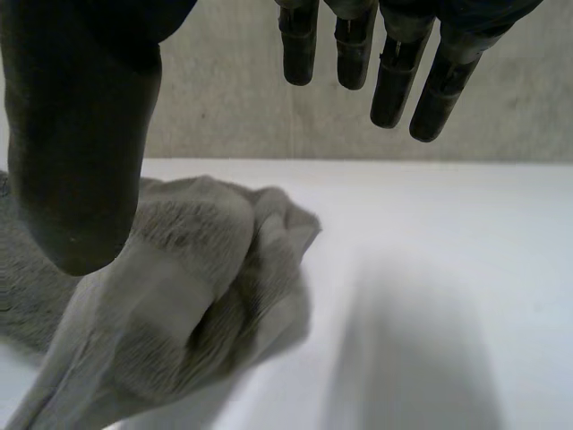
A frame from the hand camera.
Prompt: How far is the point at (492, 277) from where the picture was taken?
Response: 35.1 centimetres.

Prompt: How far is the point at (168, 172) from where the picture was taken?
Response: 77.0 centimetres.

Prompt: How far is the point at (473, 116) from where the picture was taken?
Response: 63.0 centimetres.

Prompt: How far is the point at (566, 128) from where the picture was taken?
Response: 59.2 centimetres.

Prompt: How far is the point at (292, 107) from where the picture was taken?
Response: 73.4 centimetres.

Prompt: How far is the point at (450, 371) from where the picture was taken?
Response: 26.3 centimetres.

